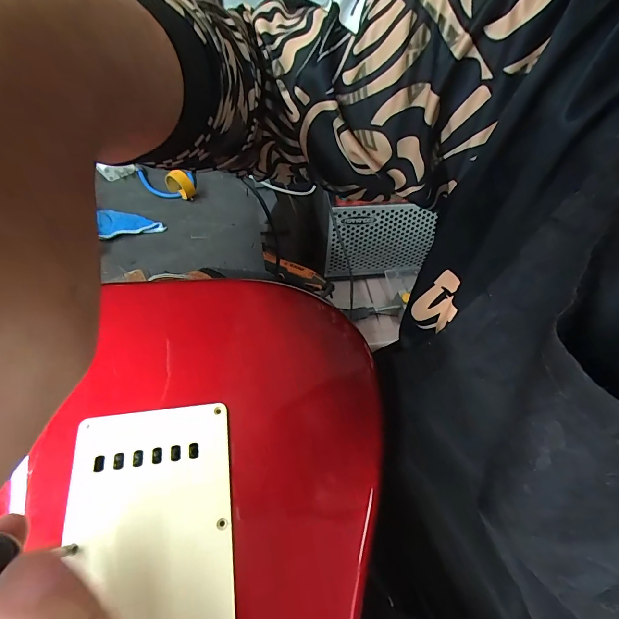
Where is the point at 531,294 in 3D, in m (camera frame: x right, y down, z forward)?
(0.129, -0.009, 0.205)

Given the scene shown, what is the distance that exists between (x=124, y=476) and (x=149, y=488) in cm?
1.7

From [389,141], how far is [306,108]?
0.197ft

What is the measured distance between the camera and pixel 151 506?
20.4 cm

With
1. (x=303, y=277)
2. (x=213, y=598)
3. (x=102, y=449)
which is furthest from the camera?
(x=303, y=277)

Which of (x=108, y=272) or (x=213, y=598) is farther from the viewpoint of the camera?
(x=108, y=272)

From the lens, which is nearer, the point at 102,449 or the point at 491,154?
the point at 491,154

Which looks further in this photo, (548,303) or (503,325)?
(503,325)

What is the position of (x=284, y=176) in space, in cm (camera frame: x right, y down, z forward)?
(-2.2, -11.7, 31.0)

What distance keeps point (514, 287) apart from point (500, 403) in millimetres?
84

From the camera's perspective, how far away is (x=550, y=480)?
15.2 centimetres

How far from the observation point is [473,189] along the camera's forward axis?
8.08 inches

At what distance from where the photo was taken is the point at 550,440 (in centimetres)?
14.7

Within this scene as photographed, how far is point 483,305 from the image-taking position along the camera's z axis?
230mm

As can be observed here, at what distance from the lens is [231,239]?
0.447m

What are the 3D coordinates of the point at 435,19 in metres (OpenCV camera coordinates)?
(0.067, -0.155, 0.188)

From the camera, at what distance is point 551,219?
0.622 feet

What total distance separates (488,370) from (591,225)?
11.1 centimetres

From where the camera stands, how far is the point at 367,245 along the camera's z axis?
84.0 cm

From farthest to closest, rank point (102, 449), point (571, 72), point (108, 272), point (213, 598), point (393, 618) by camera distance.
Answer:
point (108, 272), point (393, 618), point (102, 449), point (213, 598), point (571, 72)

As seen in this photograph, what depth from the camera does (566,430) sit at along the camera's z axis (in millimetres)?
139

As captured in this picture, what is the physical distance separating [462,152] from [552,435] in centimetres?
16.3

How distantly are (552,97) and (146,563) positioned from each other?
0.316 metres
